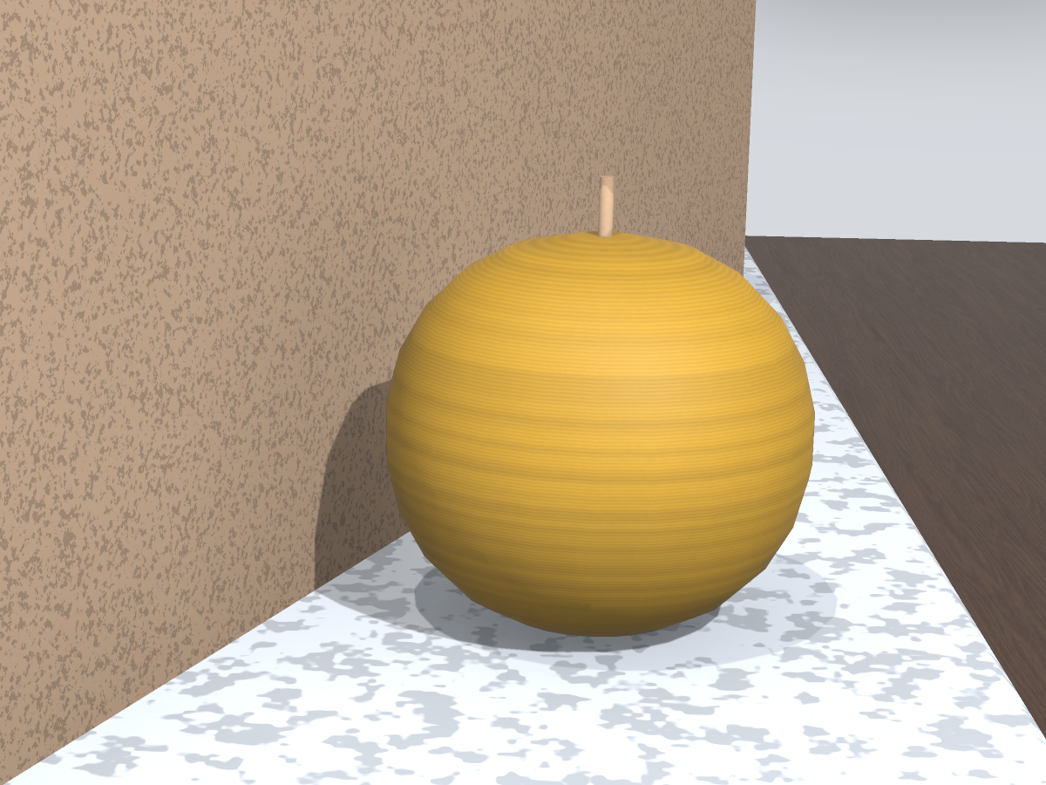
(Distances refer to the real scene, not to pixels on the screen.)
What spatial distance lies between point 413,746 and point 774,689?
0.06 meters

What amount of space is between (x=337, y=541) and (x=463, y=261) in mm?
73

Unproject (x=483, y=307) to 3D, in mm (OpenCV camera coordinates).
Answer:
(-7, -14, 364)

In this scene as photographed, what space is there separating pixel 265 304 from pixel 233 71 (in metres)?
0.04

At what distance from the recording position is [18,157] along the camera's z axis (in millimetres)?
304

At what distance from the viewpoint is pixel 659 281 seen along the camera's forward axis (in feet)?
1.19

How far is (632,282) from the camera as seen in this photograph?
0.36 metres

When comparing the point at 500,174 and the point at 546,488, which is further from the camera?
the point at 500,174

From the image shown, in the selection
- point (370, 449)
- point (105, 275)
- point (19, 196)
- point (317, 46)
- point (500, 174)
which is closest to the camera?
point (19, 196)

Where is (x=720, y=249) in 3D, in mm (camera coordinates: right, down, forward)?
(57, -41, 637)

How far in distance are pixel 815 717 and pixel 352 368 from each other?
0.375 ft

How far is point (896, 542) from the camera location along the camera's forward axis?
44.6cm

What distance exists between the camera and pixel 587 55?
51.5cm

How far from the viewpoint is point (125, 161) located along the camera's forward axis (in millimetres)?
330

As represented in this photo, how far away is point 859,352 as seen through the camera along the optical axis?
152.25 inches

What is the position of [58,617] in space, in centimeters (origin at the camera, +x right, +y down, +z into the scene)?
(-6.8, 3.3, 32.6)

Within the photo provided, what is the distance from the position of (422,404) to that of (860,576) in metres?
0.10

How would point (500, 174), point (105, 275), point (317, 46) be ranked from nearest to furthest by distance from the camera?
1. point (105, 275)
2. point (317, 46)
3. point (500, 174)

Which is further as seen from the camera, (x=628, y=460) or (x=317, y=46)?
(x=317, y=46)

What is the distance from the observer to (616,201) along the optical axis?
0.55 meters

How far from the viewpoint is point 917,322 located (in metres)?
4.16

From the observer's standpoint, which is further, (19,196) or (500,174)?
(500,174)

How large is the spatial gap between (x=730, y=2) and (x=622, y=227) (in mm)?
102
